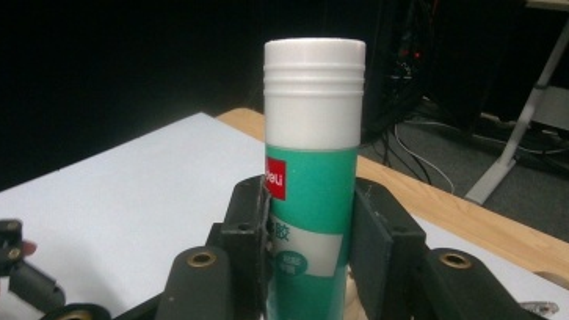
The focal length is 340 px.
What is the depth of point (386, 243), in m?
0.07
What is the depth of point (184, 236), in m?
0.37
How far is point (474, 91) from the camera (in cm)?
152.6
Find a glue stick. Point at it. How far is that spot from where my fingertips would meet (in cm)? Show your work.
Where the fingertips would meet: pixel (300, 207), depth ≈ 11.2 cm
Glue stick: pixel (314, 66), depth ≈ 7.7 cm
Forward = object depth - fingertip depth = 7.7 - 11.2 = -3.5 cm
Right of the fingertips ≈ 0.0 cm
Down from the fingertips ≈ -3.4 cm
Total distance = √(forward² + right² + down²) = √((-3.5)² + 0.0² + (-3.4)²) = 4.9 cm
